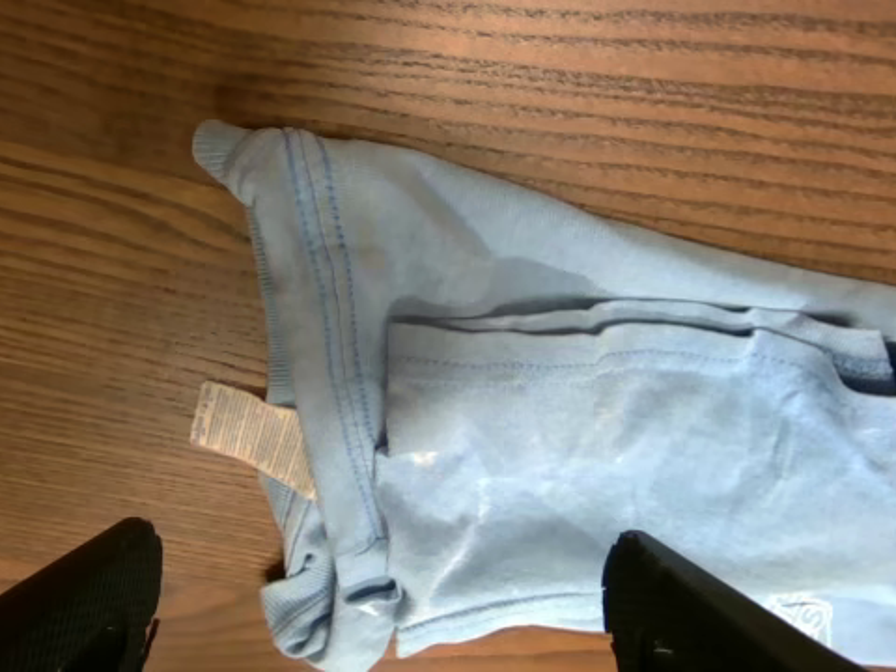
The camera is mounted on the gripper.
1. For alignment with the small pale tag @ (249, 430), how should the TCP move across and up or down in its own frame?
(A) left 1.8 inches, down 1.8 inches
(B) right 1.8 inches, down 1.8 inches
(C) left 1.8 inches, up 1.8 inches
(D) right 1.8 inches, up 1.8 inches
(A)
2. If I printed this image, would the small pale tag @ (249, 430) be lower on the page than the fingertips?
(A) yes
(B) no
(B)
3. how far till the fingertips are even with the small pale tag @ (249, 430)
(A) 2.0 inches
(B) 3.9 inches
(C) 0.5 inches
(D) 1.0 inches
(B)
